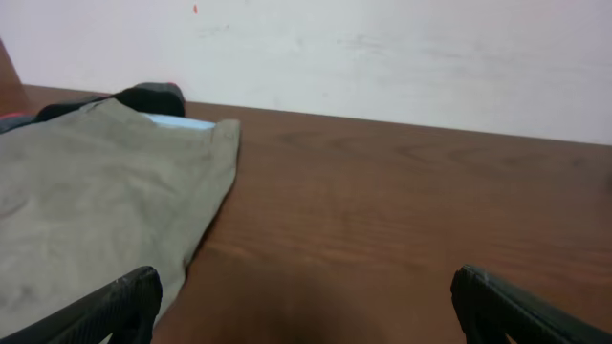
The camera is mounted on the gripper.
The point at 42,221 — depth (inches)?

11.1 inches

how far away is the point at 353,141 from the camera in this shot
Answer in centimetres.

54.3 centimetres

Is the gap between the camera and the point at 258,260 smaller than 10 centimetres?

nope

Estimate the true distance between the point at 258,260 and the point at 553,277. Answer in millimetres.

333 millimetres

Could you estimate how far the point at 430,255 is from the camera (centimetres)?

35.7 centimetres

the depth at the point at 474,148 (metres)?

0.568 metres

